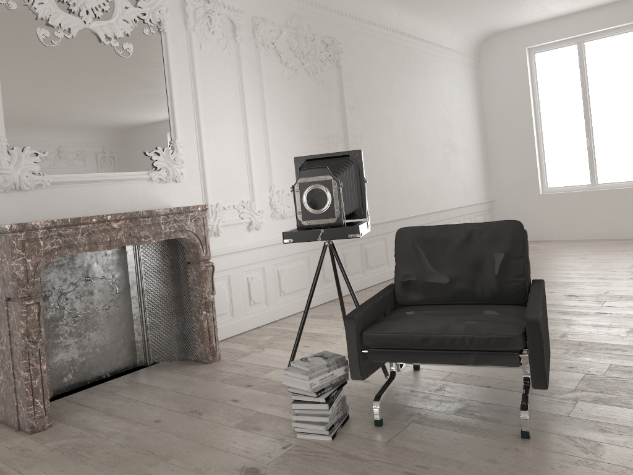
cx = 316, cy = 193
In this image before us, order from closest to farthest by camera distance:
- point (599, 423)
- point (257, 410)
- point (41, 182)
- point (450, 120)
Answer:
point (599, 423)
point (257, 410)
point (41, 182)
point (450, 120)

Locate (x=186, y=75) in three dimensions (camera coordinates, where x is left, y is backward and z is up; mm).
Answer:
(1159, -4868, 1051)

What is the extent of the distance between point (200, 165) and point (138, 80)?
90cm

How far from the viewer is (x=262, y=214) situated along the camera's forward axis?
5.41 m

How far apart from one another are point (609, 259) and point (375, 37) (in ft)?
14.0

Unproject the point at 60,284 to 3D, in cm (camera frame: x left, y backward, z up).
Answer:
(186, -396, -66)

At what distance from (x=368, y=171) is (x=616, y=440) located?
4854 mm

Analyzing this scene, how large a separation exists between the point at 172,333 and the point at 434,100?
5891 millimetres

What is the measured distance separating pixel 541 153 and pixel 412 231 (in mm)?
7173

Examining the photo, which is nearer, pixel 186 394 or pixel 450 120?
pixel 186 394

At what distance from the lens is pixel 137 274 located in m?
4.39

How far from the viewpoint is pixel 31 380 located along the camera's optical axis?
3.24 m

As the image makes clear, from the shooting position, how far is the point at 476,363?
2606mm

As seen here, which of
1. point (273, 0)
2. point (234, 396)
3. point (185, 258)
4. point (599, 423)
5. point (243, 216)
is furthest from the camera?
point (273, 0)

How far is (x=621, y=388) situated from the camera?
304 centimetres

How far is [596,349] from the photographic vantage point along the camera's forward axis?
3.72 m

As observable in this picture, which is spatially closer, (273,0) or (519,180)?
(273,0)

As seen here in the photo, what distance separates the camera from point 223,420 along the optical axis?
10.3 feet

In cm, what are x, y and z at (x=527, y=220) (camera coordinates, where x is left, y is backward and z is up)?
(-382, -990, -48)

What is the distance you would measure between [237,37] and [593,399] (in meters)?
4.22

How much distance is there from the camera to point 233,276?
5107 mm

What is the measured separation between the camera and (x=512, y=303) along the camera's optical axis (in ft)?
10.4

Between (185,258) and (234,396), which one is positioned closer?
(234,396)
